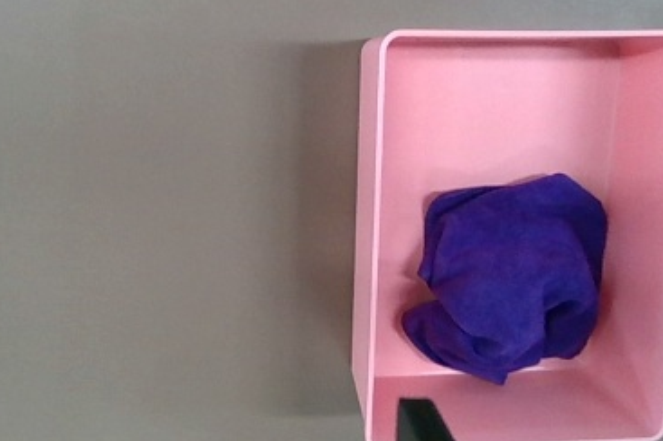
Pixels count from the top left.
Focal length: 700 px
How much is the width of the cloth?
1: 14.7 centimetres 2: 7.2 centimetres 3: 3.6 centimetres
=> 1
